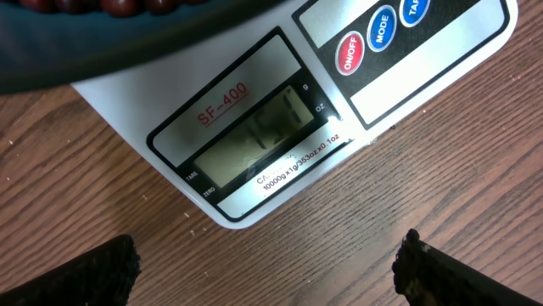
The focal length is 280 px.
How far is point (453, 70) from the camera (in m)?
0.11
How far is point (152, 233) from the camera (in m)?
0.15
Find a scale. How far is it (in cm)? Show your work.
Position in the image: (249, 110)
Endpoints: (146, 160), (516, 17)
Span in pixels = √((516 − 146)² + (160 − 17)²) = 397 px
Real span ≈ 15.7 cm
Depth = focal length × real span ÷ span in pixels = 280 × 15.7 ÷ 397 = 11.1 cm
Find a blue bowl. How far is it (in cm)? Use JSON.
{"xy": [61, 48], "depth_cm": 9.7}
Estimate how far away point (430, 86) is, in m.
0.11
